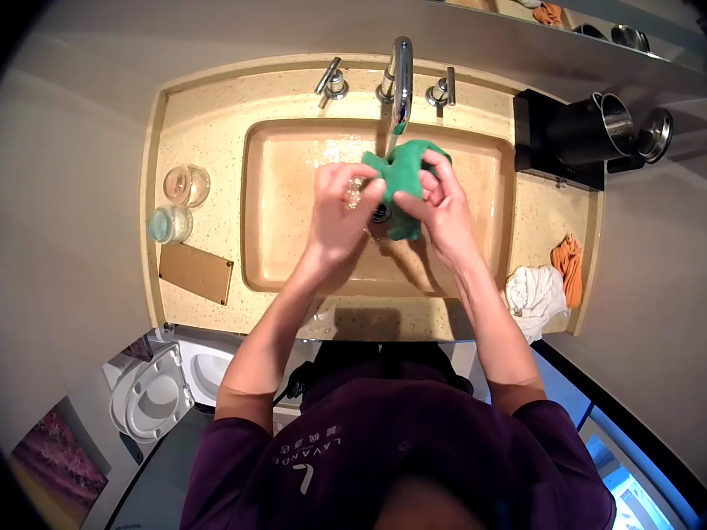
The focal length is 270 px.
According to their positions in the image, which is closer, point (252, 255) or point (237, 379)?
point (237, 379)

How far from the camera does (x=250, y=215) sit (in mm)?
571

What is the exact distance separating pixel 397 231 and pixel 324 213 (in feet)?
0.542

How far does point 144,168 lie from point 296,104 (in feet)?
1.206

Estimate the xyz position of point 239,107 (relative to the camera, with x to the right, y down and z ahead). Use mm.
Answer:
(-239, -321, 456)

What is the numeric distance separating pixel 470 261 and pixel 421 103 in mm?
342

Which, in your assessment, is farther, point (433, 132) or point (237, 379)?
point (433, 132)

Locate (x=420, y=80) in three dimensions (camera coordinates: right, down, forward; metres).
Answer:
(0.128, -0.373, 0.443)

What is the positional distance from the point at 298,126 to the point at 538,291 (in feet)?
2.138

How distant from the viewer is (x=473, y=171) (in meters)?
0.586

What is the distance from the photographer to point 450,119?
46.1cm

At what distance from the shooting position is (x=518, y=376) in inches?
12.30

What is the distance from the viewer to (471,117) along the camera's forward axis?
1.499ft

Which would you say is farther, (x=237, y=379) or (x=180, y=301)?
(x=180, y=301)

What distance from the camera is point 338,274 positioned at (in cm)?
62.6

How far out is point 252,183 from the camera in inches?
22.02

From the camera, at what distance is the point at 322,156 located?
58.5 centimetres

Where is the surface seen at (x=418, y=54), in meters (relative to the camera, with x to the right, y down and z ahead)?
(0.117, -0.404, 0.394)

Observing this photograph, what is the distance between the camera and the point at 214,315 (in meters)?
0.550

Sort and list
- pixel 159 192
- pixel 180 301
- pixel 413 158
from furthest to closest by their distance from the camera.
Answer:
pixel 180 301 → pixel 159 192 → pixel 413 158

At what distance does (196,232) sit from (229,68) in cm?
35.6

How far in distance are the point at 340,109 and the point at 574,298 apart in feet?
2.213

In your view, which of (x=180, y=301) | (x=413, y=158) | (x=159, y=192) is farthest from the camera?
(x=180, y=301)
